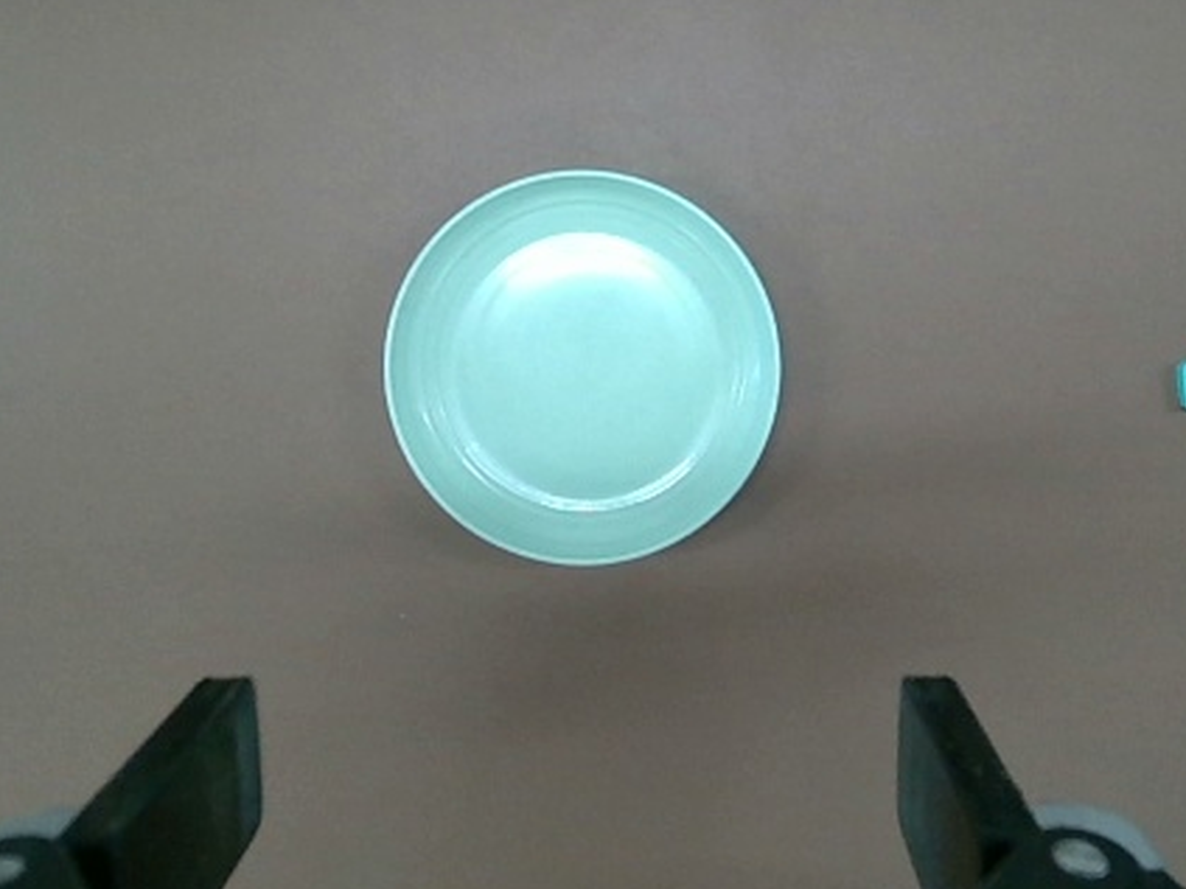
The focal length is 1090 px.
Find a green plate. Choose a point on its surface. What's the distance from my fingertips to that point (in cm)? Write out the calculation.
Where the fingertips would meet: at (582, 700), depth ≈ 16.4 cm
Green plate: at (581, 340), depth ≈ 56.3 cm
Forward = object depth − fingertip depth = 56.3 − 16.4 = 39.9 cm
Right of the fingertips ≈ -2.5 cm
Down from the fingertips ≈ -3.6 cm
Straight-line distance = √(forward² + right² + down²) = √(39.9² + (-2.5)² + (-3.6)²) = 40.1 cm
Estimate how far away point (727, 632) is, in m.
0.569
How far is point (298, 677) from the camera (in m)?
0.574
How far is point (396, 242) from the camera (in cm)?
57.0
